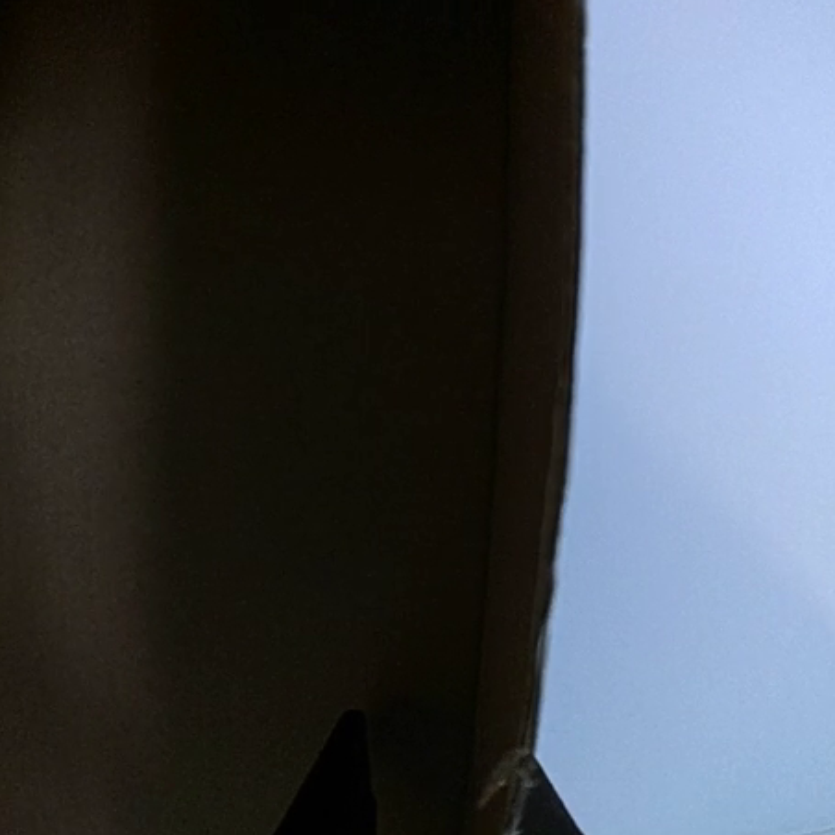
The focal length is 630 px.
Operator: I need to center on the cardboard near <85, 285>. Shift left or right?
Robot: Hmm, left.
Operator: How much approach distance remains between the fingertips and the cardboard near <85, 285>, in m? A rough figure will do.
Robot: About 0.05 m along the axis.
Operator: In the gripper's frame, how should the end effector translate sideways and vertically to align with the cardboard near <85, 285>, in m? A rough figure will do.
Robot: Go 0.07 m to the left and 0.06 m up.
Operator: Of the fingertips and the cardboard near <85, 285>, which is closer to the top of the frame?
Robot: The cardboard near <85, 285> is nearer the top of the frame than the fingertips.
